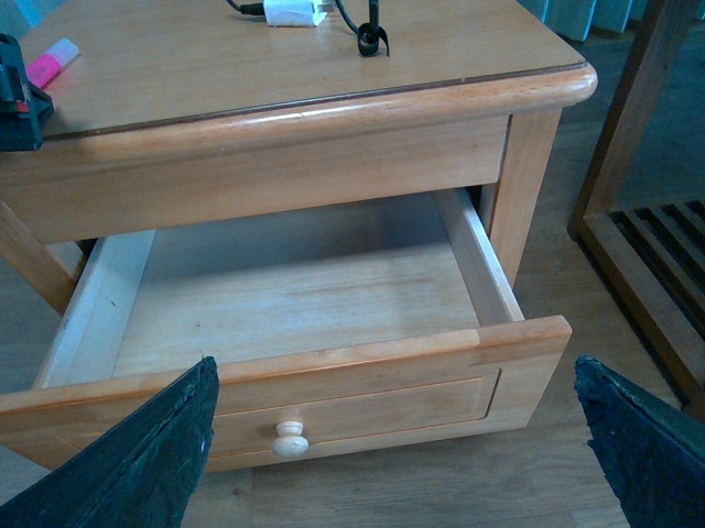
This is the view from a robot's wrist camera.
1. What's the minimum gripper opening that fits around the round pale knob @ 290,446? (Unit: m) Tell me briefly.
The round pale knob @ 290,446 is roughly 0.019 metres across.
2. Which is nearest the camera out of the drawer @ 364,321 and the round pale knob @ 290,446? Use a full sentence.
Comparing the drawer @ 364,321 with the round pale knob @ 290,446, the nearer to the camera is the round pale knob.
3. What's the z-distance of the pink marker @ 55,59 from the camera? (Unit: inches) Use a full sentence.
In this image, the depth of the pink marker @ 55,59 is roughly 14.1 inches.
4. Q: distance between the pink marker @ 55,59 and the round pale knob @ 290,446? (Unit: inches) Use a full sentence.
The distance separating the pink marker @ 55,59 and the round pale knob @ 290,446 is roughly 14.3 inches.
